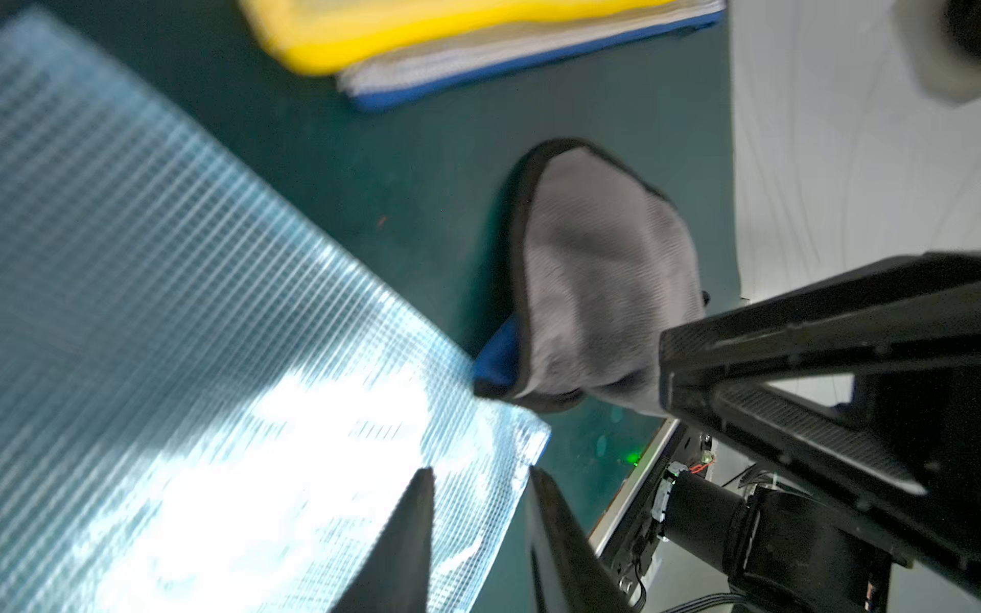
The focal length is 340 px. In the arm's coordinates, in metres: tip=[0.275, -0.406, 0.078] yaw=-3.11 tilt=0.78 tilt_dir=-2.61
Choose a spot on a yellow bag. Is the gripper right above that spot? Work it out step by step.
Yellow bag: at (318, 34)
Going straight down, the gripper lands at: (387, 414)
Gap right in the image: about -0.023 m
Gap up in the image: about 0.123 m
Image right, in the arm's axes = (cos(yaw), sin(yaw)) = (cos(-3.11), sin(-3.11)) = (-1.000, -0.032)
Image up, in the arm's axes = (-sin(yaw), cos(yaw)) = (0.032, -1.000)
Move = gap right * image right + gap up * image up = -0.023 * (-1.000, -0.032) + 0.123 * (0.032, -1.000) = (0.027, -0.122) m
New position = tip + move = (0.275, -0.406) + (0.027, -0.122) = (0.302, -0.528) m
Distance to move = sqrt(0.027^2 + (-0.122)^2) = 0.125 m
Lined up (within 0.02 m)? 0.125 >= 0.02, so no
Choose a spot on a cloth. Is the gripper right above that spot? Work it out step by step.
Cloth: at (604, 262)
Going straight down, the gripper lands at: (387, 414)
Gap right in the image: about 0.109 m
Gap up in the image: about 0.058 m
Image right, in the arm's axes = (cos(yaw), sin(yaw)) = (cos(-3.11), sin(-3.11)) = (-1.000, -0.032)
Image up, in the arm's axes = (-sin(yaw), cos(yaw)) = (0.032, -1.000)
Move = gap right * image right + gap up * image up = 0.109 * (-1.000, -0.032) + 0.058 * (0.032, -1.000) = (-0.107, -0.061) m
New position = tip + move = (0.275, -0.406) + (-0.107, -0.061) = (0.168, -0.467) m
Distance to move = sqrt((-0.107)^2 + (-0.061)^2) = 0.123 m
Lined up (within 0.02 m)? 0.123 >= 0.02, so no
